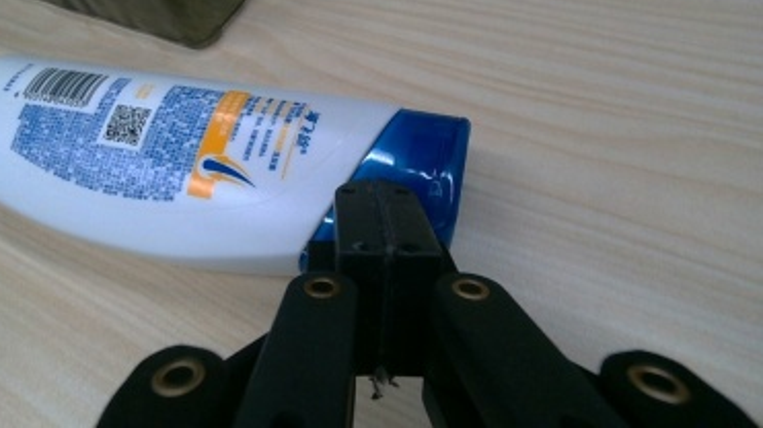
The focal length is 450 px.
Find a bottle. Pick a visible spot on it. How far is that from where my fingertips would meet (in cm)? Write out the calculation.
Where the fingertips would meet: pixel (361, 207), depth ≈ 11.2 cm
Bottle: pixel (186, 169), depth ≈ 12.3 cm
Forward = object depth - fingertip depth = 12.3 - 11.2 = 1.1 cm
Right of the fingertips ≈ -4.7 cm
Down from the fingertips ≈ -1.0 cm
Straight-line distance = √(forward² + right² + down²) = √(1.1² + (-4.7)² + (-1.0)²) = 4.9 cm
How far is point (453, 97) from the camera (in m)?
0.166
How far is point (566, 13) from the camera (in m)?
0.180
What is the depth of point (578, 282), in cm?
12.7
